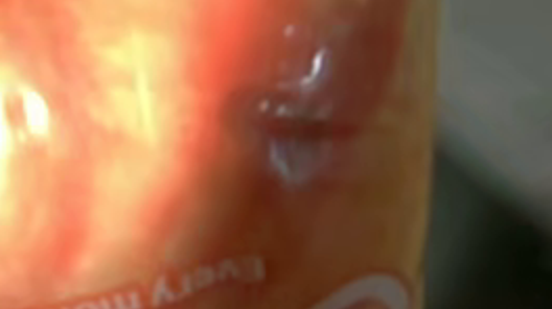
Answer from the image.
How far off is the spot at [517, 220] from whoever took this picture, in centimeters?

20.4 centimeters

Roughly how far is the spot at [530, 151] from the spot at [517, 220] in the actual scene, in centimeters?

2.0 centimeters

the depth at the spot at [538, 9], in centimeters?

18.8 centimeters

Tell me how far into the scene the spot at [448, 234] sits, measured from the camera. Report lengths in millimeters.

202 millimeters

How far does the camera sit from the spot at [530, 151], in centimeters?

19.8 centimeters

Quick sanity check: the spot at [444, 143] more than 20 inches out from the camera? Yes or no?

no

